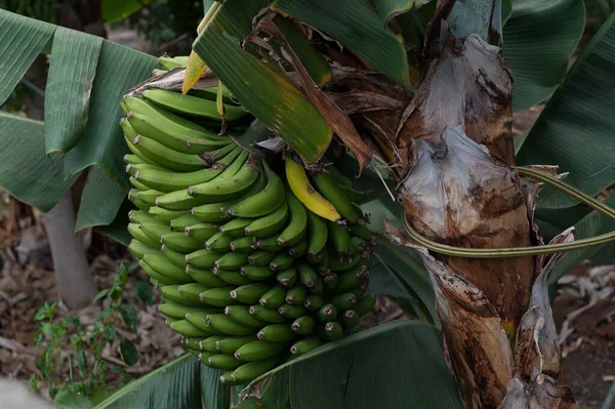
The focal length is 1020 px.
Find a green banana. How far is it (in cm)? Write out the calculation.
Position in the image: (182, 177)
Endpoints: (138, 180), (240, 153)
Apparent size = sqrt((240 - 138)^2 + (180 - 153)^2) = 106 px
Physical size ≈ 18.0 cm
Distance = focal length * physical size / apparent size = 1020 * 18.0 / 106 = 173.2 cm
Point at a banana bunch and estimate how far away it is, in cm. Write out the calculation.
Position in the image: (240, 238)
Endpoints: (131, 94), (322, 342)
Apparent size = sqrt((322 - 131)^2 + (342 - 94)^2) = 313 px
Physical size ≈ 54.2 cm
Distance = focal length * physical size / apparent size = 1020 * 54.2 / 313 = 176.6 cm
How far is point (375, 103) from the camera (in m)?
1.69
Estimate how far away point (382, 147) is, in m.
1.75
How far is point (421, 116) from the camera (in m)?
1.67
